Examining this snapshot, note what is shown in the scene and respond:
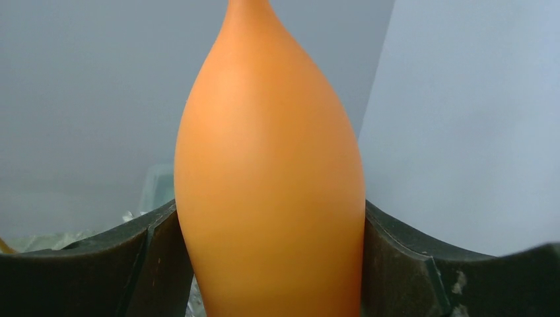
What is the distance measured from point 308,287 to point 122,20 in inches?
22.76

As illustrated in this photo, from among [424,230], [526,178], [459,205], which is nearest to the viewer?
[526,178]

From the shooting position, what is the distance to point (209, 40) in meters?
0.542

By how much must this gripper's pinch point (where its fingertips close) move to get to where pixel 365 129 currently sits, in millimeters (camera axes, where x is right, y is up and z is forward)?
(202, 86, 549)

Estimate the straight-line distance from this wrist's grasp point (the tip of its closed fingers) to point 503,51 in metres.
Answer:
0.369

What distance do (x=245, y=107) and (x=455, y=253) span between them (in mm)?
63

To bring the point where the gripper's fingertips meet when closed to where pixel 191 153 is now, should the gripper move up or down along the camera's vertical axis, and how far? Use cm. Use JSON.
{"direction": "up", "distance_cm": 2.0}

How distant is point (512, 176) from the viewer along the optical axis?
13.59 inches

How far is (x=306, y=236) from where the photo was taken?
0.083 metres

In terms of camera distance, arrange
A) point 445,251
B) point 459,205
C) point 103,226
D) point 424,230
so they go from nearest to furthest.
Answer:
1. point 445,251
2. point 459,205
3. point 424,230
4. point 103,226

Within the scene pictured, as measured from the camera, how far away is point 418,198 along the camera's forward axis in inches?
20.49

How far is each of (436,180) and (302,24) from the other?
376 mm

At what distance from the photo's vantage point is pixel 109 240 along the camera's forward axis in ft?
0.254

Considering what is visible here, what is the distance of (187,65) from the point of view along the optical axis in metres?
0.560

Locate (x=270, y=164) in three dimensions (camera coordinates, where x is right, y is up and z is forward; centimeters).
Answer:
(-0.4, -0.2, 7.8)

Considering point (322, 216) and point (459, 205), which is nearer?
point (322, 216)

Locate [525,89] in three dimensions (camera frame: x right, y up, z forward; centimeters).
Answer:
(27.5, 7.8, 32.4)

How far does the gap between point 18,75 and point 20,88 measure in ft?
0.083

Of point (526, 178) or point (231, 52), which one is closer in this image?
point (231, 52)

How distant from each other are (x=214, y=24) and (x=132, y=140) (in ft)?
1.028

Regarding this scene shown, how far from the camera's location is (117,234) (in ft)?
0.277

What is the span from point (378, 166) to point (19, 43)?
72.4 cm

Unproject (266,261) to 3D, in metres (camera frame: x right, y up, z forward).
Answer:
(-0.005, -0.030, 0.083)

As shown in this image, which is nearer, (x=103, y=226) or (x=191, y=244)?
(x=191, y=244)

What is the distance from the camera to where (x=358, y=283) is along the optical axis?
0.104m

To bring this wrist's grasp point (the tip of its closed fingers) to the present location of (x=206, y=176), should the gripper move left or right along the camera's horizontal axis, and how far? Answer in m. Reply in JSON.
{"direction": "left", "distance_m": 0.017}

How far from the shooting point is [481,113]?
381 millimetres
